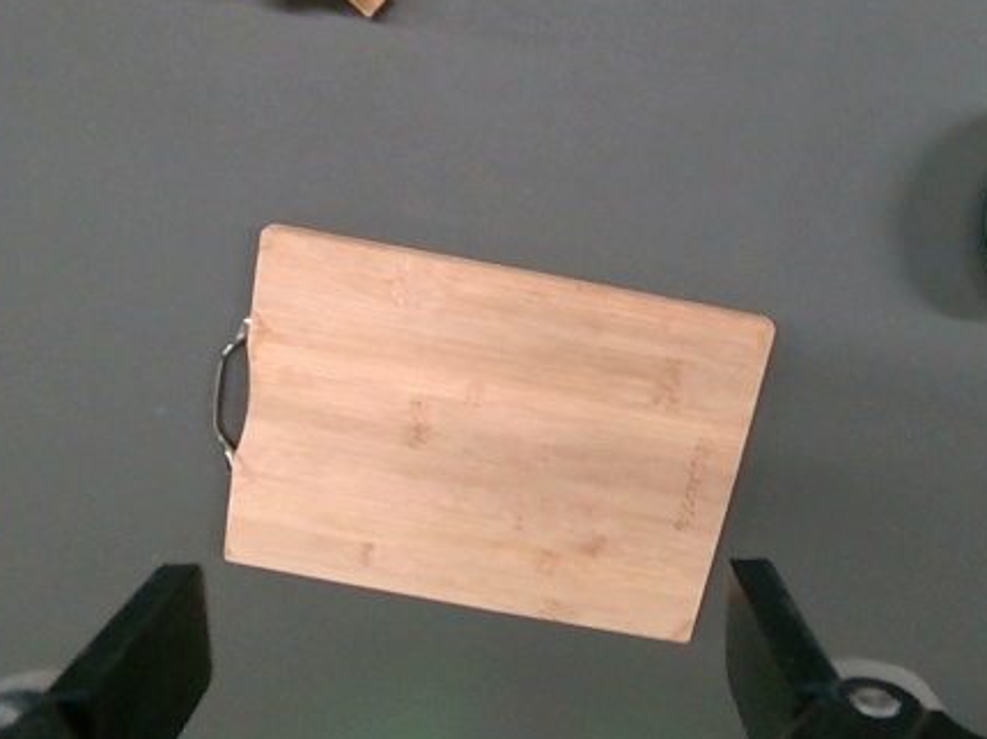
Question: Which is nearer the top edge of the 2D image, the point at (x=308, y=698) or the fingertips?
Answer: The fingertips.

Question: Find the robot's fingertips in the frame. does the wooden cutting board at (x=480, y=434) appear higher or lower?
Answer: Higher.

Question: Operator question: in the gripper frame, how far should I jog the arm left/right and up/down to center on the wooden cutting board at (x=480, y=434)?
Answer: Left 20 mm, then down 74 mm.

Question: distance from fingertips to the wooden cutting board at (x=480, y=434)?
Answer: 423 mm.

